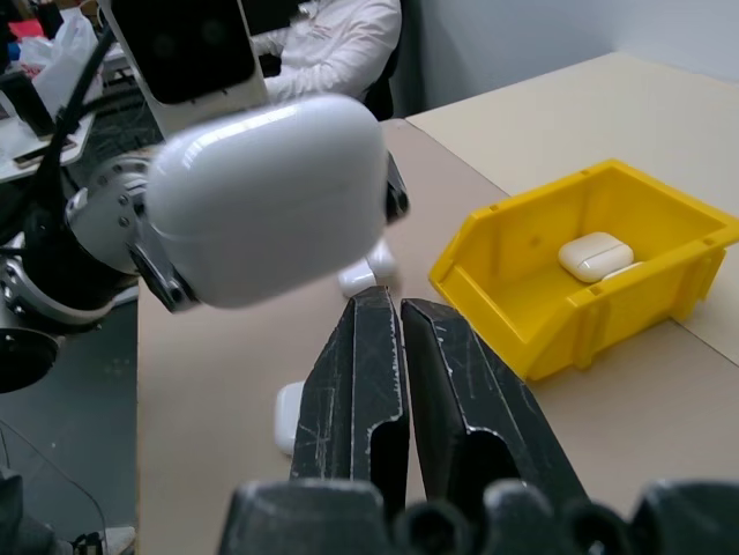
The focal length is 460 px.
Which is nearer to the camera, would you say: the spot at column 514, row 250 or the spot at column 404, row 141? Reply in plain English.
Measured from the camera, the closer of the spot at column 514, row 250 and the spot at column 404, row 141 is the spot at column 514, row 250.
What is the direct line distance between the spot at column 404, row 141 and the spot at column 283, row 231 (inches)? Reply in plain English.
The distance separating the spot at column 404, row 141 and the spot at column 283, row 231 is roughly 20.9 inches.
At what distance from the camera does the spot at column 553, row 278 appear (inches)? Reply in plain English.
Looking through the camera, the spot at column 553, row 278 is about 14.4 inches away.
Distance from camera: which is greater, the spot at column 349, row 258 or the spot at column 464, row 429? Reply in plain English.
Of the two, the spot at column 349, row 258 and the spot at column 464, row 429, the farther is the spot at column 349, row 258.
So how far away from us is the spot at column 283, row 231 in this picture (inches)? Reply in plain English.
From the lens, the spot at column 283, row 231 is about 4.1 inches away.
the depth at the spot at column 288, row 257 (inches)? Reply in plain English.
In camera coordinates, the spot at column 288, row 257 has a depth of 4.3 inches.
